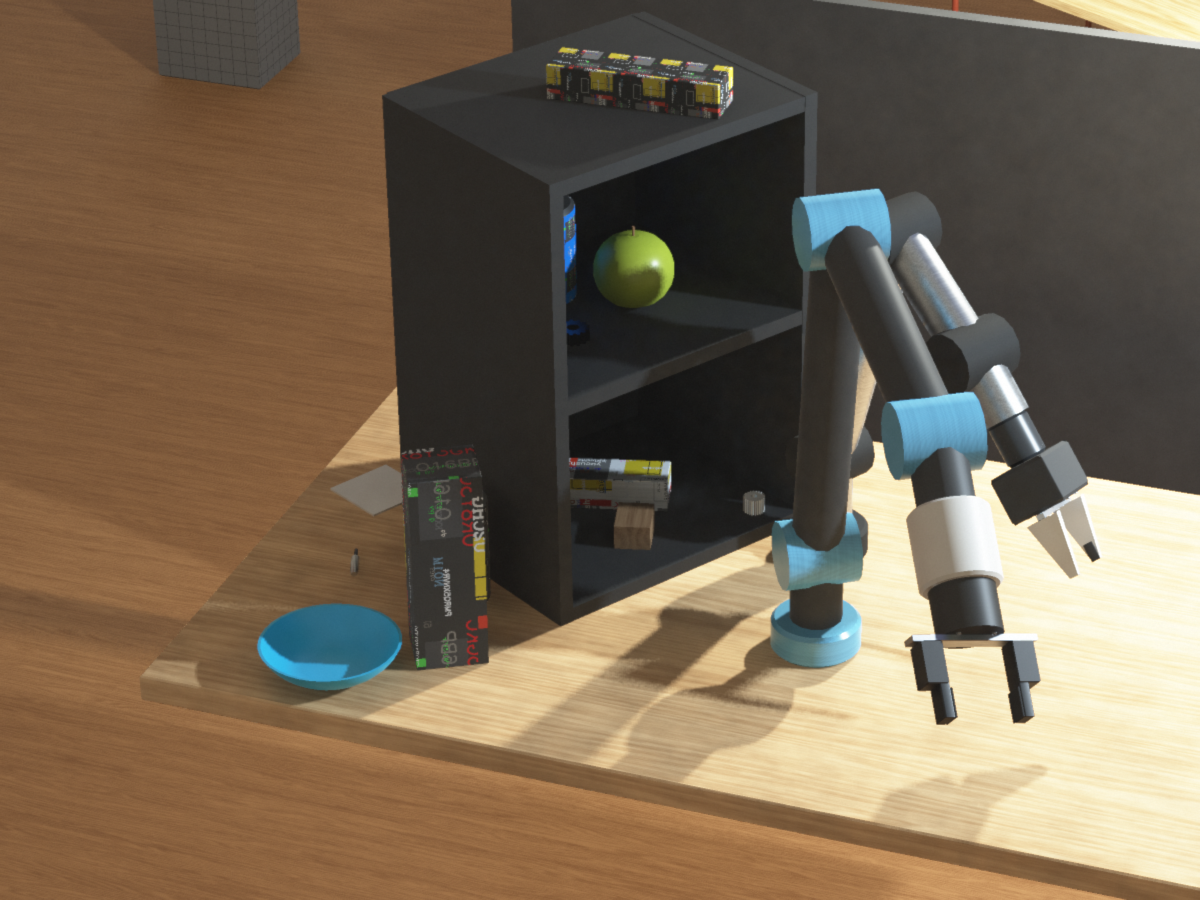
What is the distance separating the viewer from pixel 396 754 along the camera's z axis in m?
4.61

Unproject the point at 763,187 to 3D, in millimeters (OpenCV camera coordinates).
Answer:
(168, -270, 3637)

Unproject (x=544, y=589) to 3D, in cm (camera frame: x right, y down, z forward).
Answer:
(-5.7, 14.2, 360.8)

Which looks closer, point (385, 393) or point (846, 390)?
point (846, 390)

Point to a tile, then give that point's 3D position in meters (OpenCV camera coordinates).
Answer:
(373, 490), at (-0.246, 0.044, 3.849)

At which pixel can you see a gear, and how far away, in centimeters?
(754,503), 375.6 centimeters

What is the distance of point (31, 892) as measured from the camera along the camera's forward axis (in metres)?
4.36

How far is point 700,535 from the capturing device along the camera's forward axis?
12.231ft

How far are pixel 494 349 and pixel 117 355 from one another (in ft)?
7.08

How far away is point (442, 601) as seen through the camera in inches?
137.94

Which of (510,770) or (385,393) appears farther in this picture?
(385,393)

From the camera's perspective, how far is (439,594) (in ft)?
11.48

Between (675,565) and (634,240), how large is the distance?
34.1 centimetres

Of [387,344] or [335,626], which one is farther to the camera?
[387,344]

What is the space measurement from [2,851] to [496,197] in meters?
1.40

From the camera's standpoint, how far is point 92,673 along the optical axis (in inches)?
188.54

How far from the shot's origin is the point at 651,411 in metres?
3.94

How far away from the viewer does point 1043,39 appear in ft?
13.17

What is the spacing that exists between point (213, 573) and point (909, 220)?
71.89 inches
